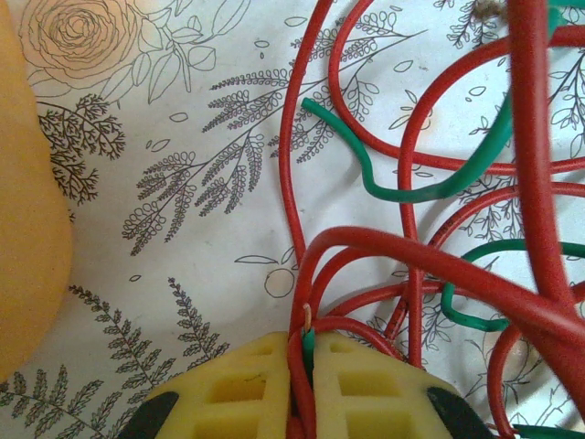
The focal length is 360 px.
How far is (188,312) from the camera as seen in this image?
98 millimetres

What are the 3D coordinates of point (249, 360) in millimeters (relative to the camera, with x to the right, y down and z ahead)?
(-10, 30, 75)

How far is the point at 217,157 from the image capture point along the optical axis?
105 mm

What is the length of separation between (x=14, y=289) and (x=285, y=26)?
10.1cm

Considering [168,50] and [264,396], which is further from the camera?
[168,50]

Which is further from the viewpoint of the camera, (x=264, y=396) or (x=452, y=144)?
(x=452, y=144)

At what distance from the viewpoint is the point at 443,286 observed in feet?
0.32

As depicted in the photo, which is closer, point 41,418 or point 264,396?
point 264,396

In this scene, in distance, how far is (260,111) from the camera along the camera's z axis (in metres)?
0.11

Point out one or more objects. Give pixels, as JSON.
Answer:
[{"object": "red strand", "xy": [420, 265]}]

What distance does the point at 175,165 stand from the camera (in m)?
0.10

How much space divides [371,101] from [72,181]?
0.304 ft

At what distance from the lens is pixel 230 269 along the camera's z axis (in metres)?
0.10

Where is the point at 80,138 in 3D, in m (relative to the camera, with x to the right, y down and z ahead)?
(-0.065, -0.025, 0.107)

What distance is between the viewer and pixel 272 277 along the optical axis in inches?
3.92

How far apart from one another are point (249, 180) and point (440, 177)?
56 mm

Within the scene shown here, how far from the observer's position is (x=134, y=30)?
0.369 ft

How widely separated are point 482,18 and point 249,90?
0.08 meters
